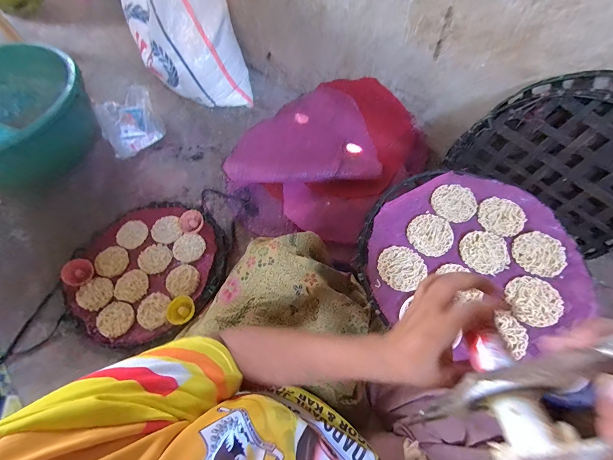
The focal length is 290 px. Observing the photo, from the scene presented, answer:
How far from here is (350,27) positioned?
69.2 centimetres

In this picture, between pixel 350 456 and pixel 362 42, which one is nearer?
pixel 350 456

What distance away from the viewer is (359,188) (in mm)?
751

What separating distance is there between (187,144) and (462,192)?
0.78 metres

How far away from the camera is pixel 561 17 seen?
46.4 cm

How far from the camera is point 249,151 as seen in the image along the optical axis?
33.80 inches

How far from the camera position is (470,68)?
0.60 m

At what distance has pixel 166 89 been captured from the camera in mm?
1018

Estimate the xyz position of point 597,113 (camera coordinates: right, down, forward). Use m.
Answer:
(0.492, -0.197, 0.488)

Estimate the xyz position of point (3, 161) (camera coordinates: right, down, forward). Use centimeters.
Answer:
(-73.6, -16.7, 69.9)

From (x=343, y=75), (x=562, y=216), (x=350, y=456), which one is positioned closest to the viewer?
(x=350, y=456)

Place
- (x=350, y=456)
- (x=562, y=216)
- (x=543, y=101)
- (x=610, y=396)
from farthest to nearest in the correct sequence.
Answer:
(x=562, y=216)
(x=543, y=101)
(x=350, y=456)
(x=610, y=396)

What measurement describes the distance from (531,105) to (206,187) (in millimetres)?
761

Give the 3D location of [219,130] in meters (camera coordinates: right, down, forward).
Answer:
(-0.274, -0.312, 0.908)

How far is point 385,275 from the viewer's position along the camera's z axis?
0.47m

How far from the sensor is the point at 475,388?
235 mm

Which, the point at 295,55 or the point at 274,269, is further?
the point at 295,55

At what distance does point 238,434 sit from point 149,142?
35.58 inches

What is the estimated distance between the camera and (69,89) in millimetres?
724

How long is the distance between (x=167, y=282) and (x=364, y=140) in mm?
655

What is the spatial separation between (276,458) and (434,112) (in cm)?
75.9

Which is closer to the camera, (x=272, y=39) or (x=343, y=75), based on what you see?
(x=343, y=75)

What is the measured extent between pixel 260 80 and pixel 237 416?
1026 millimetres
